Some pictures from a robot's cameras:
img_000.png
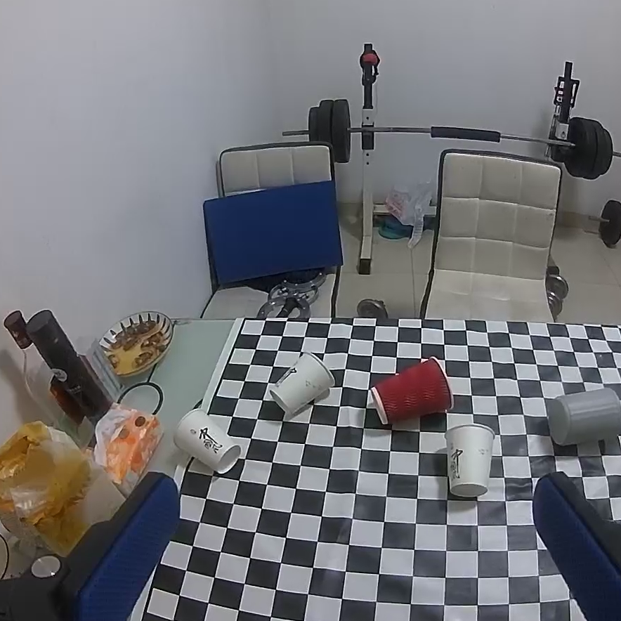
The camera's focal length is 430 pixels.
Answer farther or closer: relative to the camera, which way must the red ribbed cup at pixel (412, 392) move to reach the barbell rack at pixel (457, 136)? farther
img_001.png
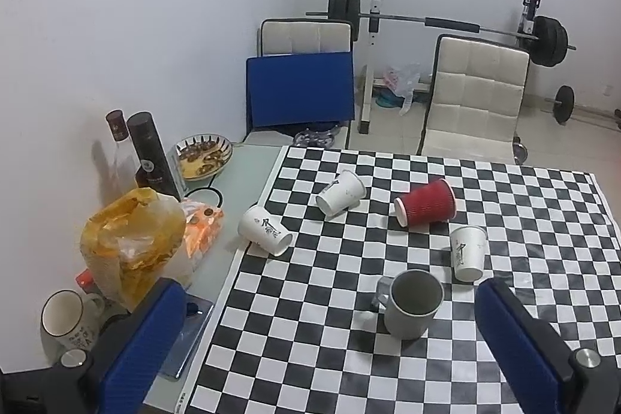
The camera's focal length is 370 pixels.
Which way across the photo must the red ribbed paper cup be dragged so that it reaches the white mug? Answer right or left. left
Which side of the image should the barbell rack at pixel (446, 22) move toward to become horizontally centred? left
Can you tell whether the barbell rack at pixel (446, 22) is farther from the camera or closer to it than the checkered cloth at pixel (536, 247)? farther
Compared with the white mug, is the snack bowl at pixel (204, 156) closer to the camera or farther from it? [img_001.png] farther
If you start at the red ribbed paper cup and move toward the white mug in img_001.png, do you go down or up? down
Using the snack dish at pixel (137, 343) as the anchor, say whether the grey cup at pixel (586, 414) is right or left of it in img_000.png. right
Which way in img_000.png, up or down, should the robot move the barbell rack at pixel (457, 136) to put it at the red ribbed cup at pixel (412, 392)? down
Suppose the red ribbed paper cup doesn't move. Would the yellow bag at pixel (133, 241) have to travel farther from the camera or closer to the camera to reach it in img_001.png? farther
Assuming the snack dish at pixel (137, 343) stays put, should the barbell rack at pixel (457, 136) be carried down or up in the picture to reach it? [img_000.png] down
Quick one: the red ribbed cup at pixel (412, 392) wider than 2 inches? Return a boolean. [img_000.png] true
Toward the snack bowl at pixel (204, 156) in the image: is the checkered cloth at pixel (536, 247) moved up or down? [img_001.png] up
